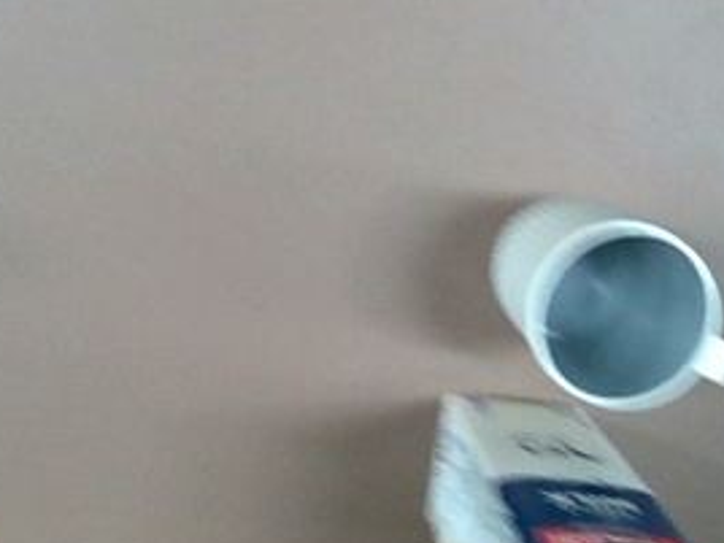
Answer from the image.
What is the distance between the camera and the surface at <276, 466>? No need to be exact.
Roughly 56 cm.
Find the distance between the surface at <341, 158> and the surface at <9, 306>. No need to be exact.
Roughly 18 cm.
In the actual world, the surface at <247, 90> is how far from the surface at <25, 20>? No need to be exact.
Roughly 11 cm.
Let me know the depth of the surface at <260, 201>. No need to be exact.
Roughly 53 cm.
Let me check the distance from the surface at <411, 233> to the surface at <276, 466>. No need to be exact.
Roughly 14 cm.
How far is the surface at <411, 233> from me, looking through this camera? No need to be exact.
Roughly 54 cm.
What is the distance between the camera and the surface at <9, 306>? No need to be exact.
Roughly 53 cm.
